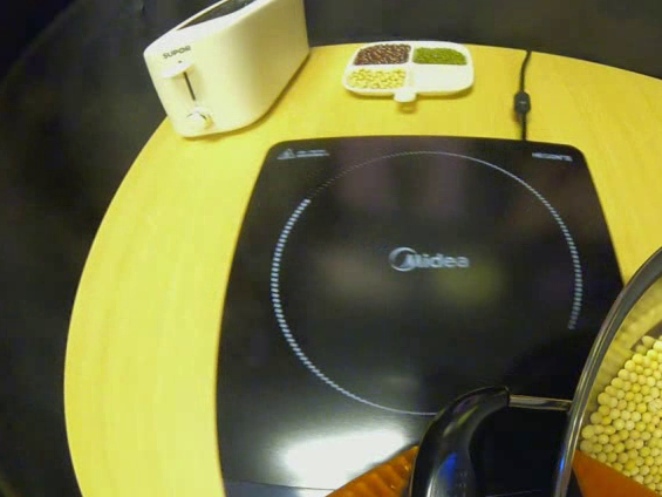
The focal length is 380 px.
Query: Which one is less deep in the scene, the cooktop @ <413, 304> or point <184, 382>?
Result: The cooktop @ <413, 304>
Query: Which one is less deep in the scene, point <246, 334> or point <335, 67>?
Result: Point <246, 334>
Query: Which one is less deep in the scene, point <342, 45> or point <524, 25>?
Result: Point <524, 25>
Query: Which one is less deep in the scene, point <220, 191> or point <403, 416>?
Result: Point <403, 416>
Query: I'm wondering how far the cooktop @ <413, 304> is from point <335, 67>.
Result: Around 398 mm
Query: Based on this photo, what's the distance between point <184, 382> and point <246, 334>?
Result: Around 89 mm
